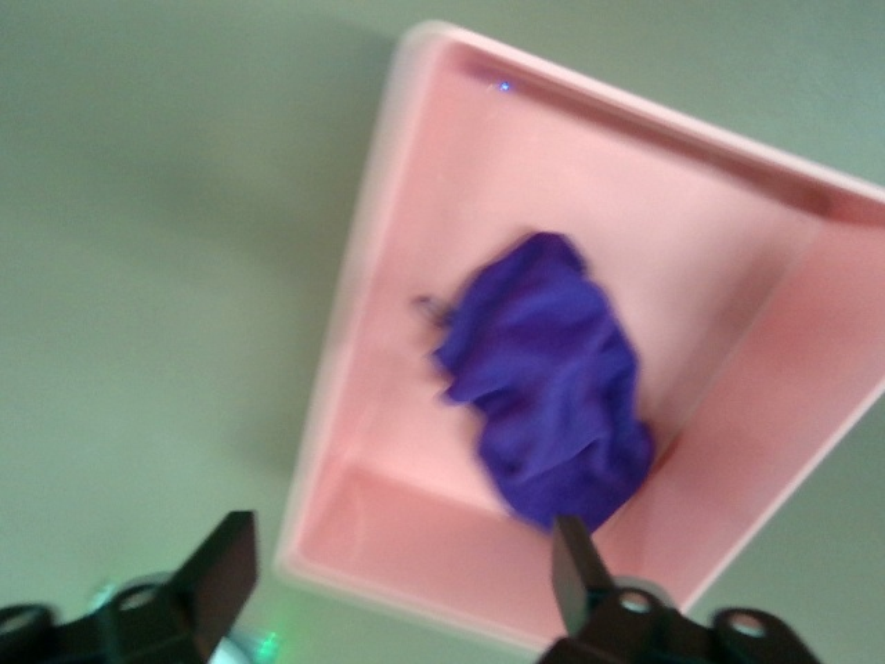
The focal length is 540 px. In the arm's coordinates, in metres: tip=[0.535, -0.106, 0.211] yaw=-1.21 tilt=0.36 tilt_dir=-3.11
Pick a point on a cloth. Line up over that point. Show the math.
Cloth: at (535, 352)
Going straight down, the gripper lands at: (464, 284)
Offset right in the image ≈ 0.047 m
Offset up in the image ≈ -0.029 m
Image right, in the arm's axes = (cos(yaw), sin(yaw)) = (cos(-1.21), sin(-1.21)) = (0.353, -0.936)
Image up, in the arm's axes = (-sin(yaw), cos(yaw)) = (0.936, 0.353)
Move = offset right × image right + offset up × image up = 0.047 × (0.353, -0.936) + (-0.029) × (0.936, 0.353) = (-0.011, -0.054) m
Goal = tip + move = (0.535, -0.106) + (-0.011, -0.054) = (0.524, -0.160) m
Length of the move = √((-0.011)² + (-0.054)²) = 0.055 m
Already lined up (within 0.02 m)? 0.055 ≥ 0.02, so no
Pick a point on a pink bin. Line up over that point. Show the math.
Pink bin: at (736, 255)
Going straight down, the gripper lands at: (464, 284)
Offset right in the image ≈ 0.164 m
Offset up in the image ≈ 0.025 m
Image right, in the arm's axes = (cos(yaw), sin(yaw)) = (cos(-1.21), sin(-1.21)) = (0.353, -0.936)
Image up, in the arm's axes = (-sin(yaw), cos(yaw)) = (0.936, 0.353)
Move = offset right × image right + offset up × image up = 0.164 × (0.353, -0.936) + 0.025 × (0.936, 0.353) = (0.081, -0.145) m
Goal = tip + move = (0.535, -0.106) + (0.081, -0.145) = (0.616, -0.251) m
Length of the move = √(0.081² + (-0.145)²) = 0.166 m
Already lined up (within 0.02 m)? 0.166 ≥ 0.02, so no
